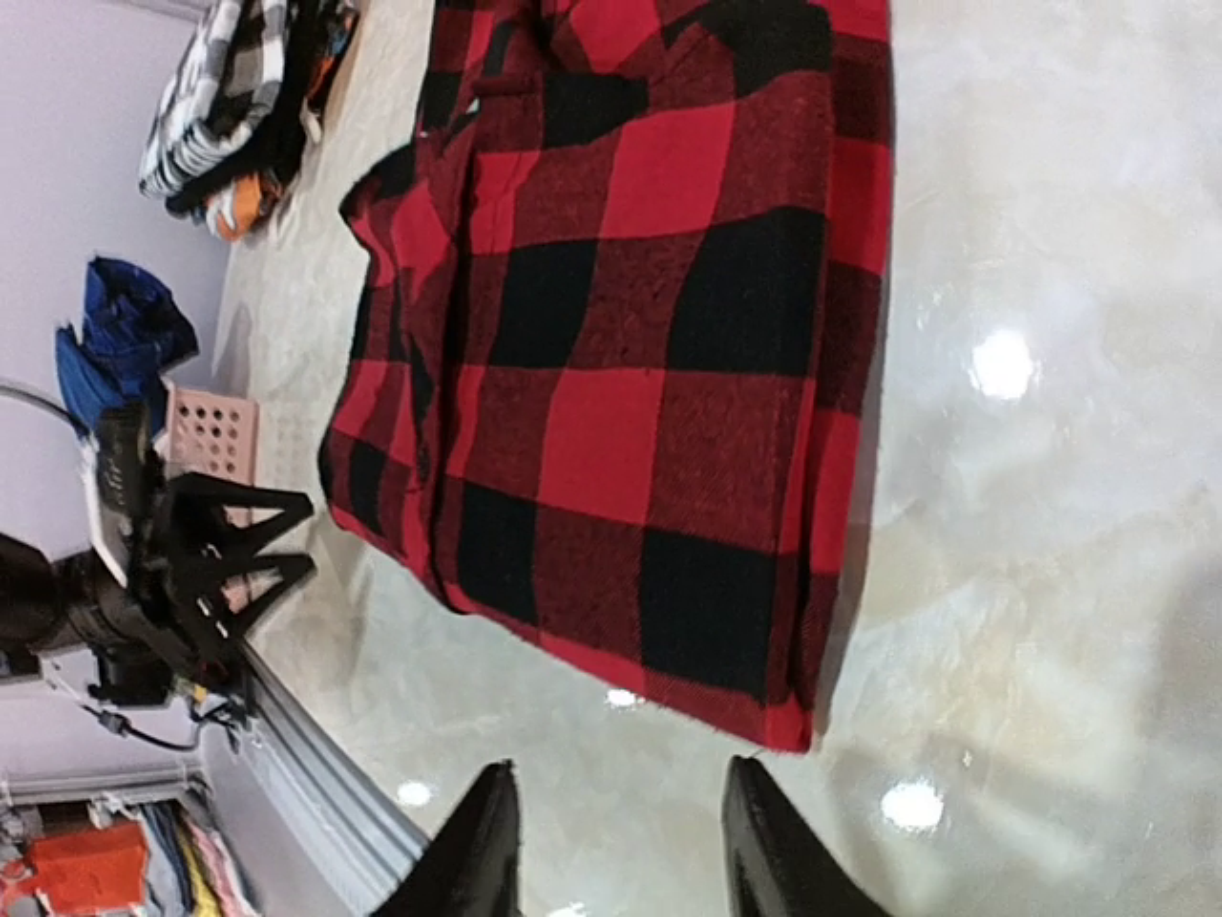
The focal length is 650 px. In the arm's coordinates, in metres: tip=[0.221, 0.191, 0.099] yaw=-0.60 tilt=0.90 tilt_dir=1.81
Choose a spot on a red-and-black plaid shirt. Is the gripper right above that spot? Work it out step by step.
Red-and-black plaid shirt: pixel (596, 421)
Where the gripper would land: (851, 680)
Error right in the picture ≈ -0.058 m
Error up in the picture ≈ 0.072 m
Picture right, in the arm's axes = (cos(yaw), sin(yaw)) = (cos(-0.60), sin(-0.60)) = (0.825, -0.565)
Picture up, in the arm's axes = (-sin(yaw), cos(yaw)) = (0.565, 0.825)
Move = error right * picture right + error up * picture up = -0.058 * (0.825, -0.565) + 0.072 * (0.565, 0.825) = (-0.007, 0.092) m
Goal = tip + move = (0.221, 0.191) + (-0.007, 0.092) = (0.214, 0.283) m
Length of the move = sqrt((-0.007)^2 + 0.092^2) = 0.092 m
Lined up (within 0.02 m)? 0.092 >= 0.02, so no
